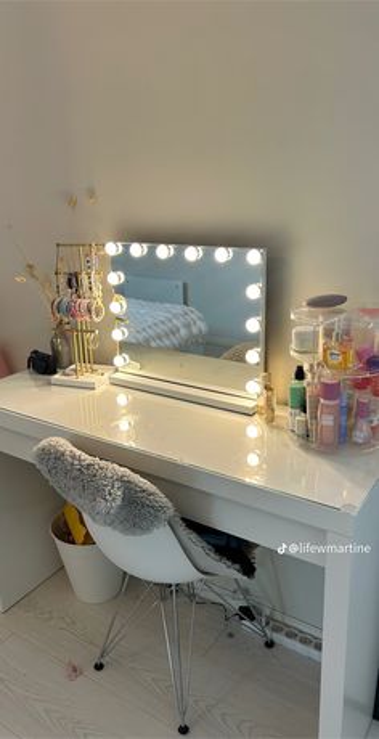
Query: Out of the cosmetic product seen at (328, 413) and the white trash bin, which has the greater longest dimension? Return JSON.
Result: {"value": "white trash bin"}
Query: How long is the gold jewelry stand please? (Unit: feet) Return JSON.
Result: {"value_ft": 1.3}
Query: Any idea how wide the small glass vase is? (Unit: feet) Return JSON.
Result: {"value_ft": 0.2}
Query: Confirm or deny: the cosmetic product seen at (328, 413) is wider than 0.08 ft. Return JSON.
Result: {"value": true}
